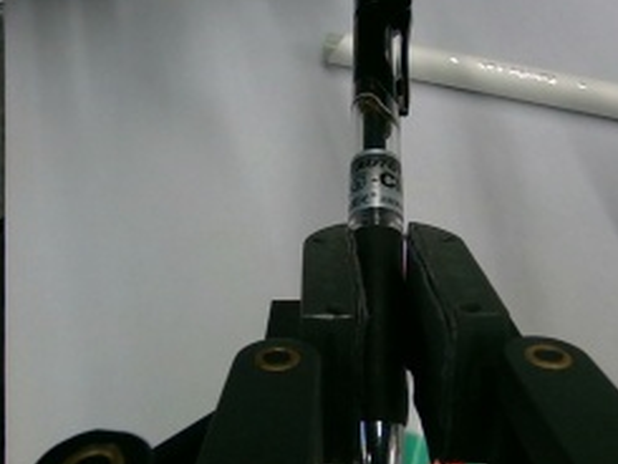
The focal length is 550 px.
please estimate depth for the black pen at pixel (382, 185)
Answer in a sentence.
The distance between the lens and the black pen at pixel (382, 185) is 98 millimeters.
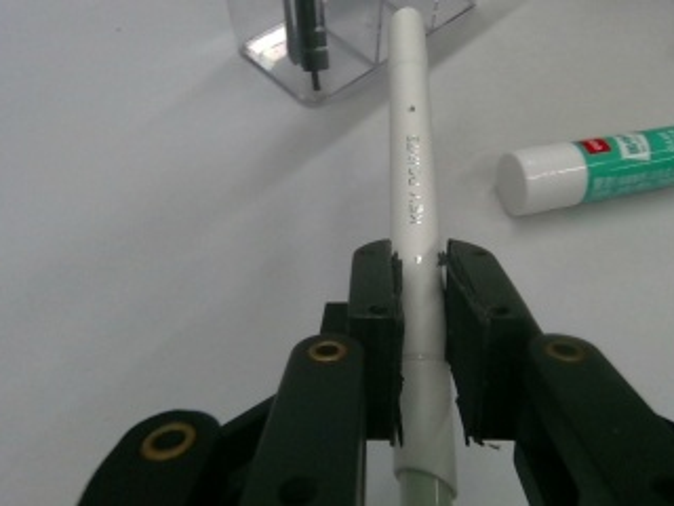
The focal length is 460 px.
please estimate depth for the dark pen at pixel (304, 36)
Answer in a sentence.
The distance between the lens and the dark pen at pixel (304, 36) is 191 millimeters.
